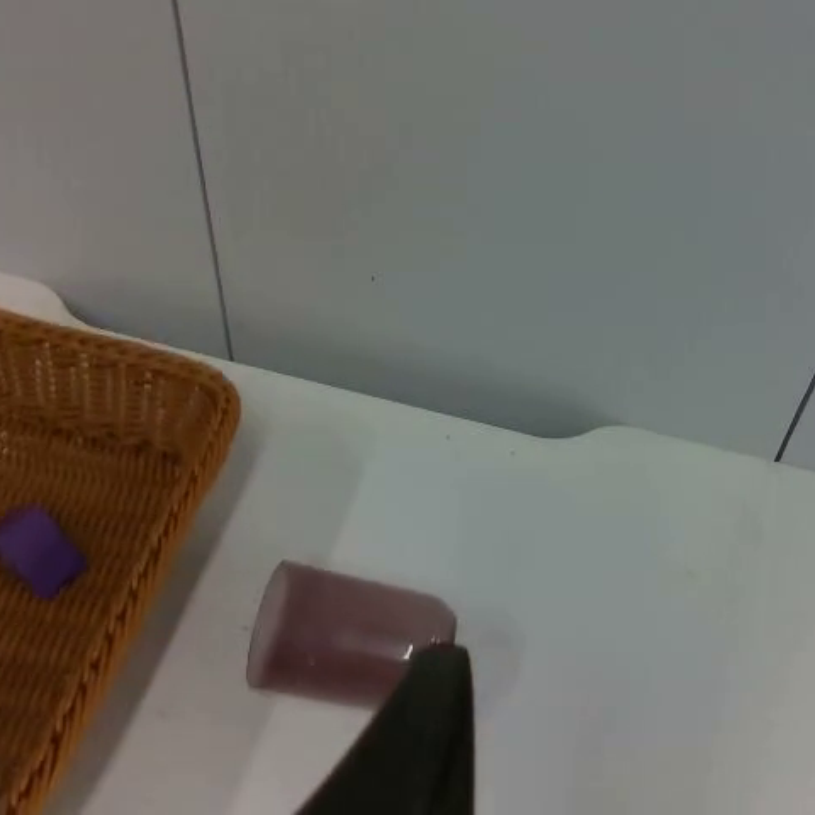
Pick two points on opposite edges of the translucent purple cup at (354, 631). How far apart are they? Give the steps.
Physical size ≈ 6.3 cm
Endpoints: (338, 700), (366, 581)
Size in pixels = √((366 - 338)² + (700 - 581)²) = 122 px
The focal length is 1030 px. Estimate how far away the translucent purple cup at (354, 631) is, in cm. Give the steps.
Distance = focal length · physical size / size in pixels = 1030 · 6.3 / 122 = 53.2 cm
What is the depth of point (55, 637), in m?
0.563
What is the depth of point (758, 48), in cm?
49.0
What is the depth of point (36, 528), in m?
0.564
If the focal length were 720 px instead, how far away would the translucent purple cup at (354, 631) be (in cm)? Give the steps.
Distance = focal length · physical size / size in pixels = 720 · 6.3 / 122 = 37.2 cm
